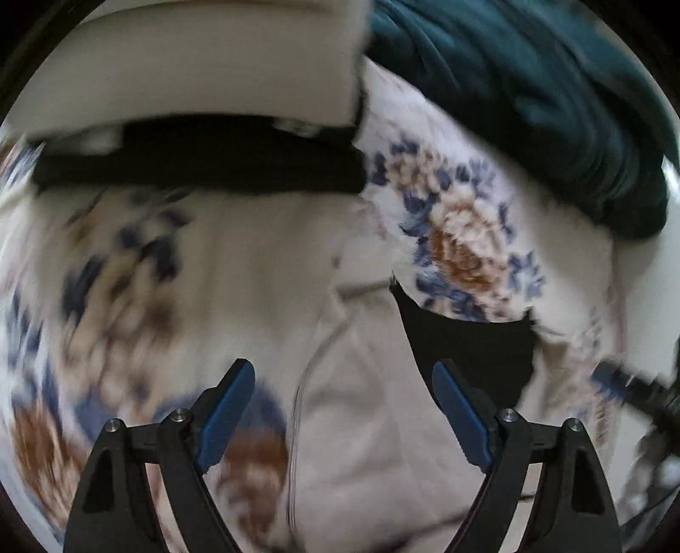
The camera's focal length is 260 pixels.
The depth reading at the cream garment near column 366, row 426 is 15.7 cm.
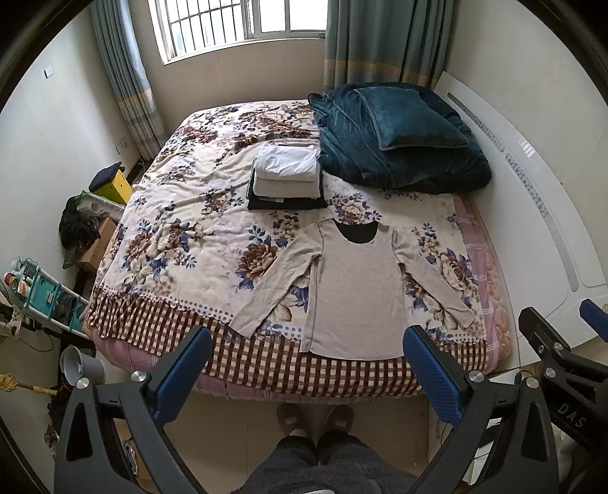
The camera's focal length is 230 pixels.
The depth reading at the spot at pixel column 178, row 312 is 70.1 cm.
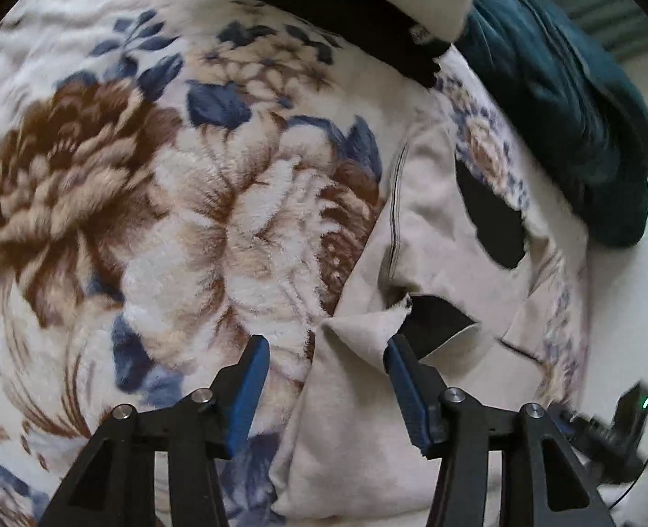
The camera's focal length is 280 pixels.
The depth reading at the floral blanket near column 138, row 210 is 12.7 cm.
